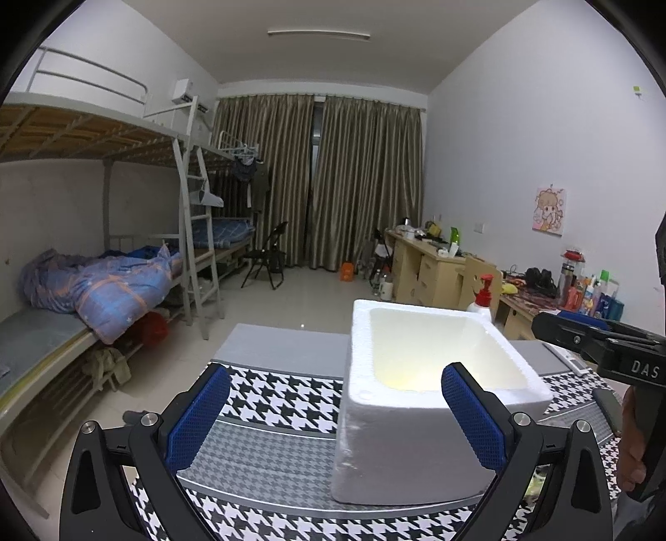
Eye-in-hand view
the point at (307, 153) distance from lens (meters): 3.371
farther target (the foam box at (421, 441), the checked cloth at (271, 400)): checked cloth
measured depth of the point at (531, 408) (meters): 0.141
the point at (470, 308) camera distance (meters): 0.395
